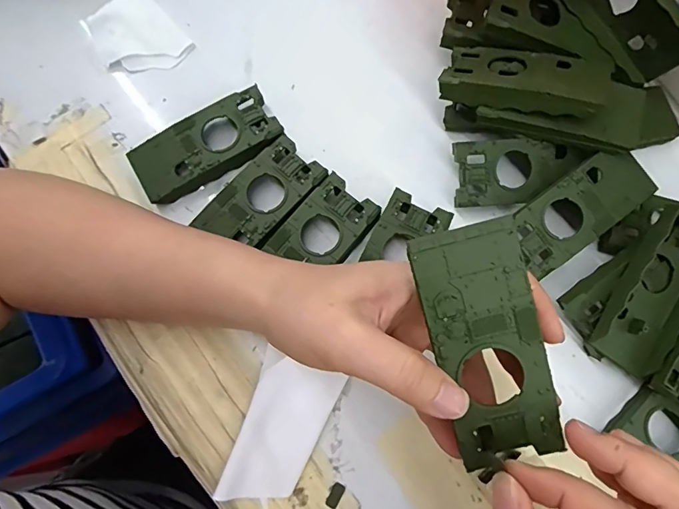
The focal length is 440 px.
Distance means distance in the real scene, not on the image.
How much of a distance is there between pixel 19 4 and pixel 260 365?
34.9cm

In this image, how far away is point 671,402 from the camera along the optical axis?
0.262 metres

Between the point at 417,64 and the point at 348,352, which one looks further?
the point at 417,64

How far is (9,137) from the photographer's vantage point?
35.4 centimetres

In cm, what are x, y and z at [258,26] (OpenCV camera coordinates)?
(-6.6, -18.9, 37.3)

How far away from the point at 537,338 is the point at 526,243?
0.125 m

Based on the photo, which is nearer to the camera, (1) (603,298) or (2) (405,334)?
(2) (405,334)

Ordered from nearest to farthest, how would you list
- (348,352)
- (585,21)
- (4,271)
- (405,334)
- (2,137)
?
1. (348,352)
2. (405,334)
3. (4,271)
4. (585,21)
5. (2,137)

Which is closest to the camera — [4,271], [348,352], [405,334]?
[348,352]

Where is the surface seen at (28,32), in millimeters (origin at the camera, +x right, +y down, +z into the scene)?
(-241, -174, 370)

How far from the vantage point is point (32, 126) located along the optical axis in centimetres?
35.3

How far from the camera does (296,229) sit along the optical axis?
0.996 ft

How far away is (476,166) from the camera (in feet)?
0.987

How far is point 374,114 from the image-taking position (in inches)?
14.01

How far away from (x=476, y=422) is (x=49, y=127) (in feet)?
1.190

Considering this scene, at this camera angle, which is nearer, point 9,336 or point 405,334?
point 405,334

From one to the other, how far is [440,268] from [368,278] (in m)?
0.033

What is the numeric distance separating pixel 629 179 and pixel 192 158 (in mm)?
301

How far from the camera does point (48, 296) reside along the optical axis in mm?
272

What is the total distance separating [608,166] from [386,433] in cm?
23.1

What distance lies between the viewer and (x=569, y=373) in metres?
0.289

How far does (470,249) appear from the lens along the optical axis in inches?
7.06

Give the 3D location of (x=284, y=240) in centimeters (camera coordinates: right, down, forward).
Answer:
(-3.6, -0.9, 30.2)
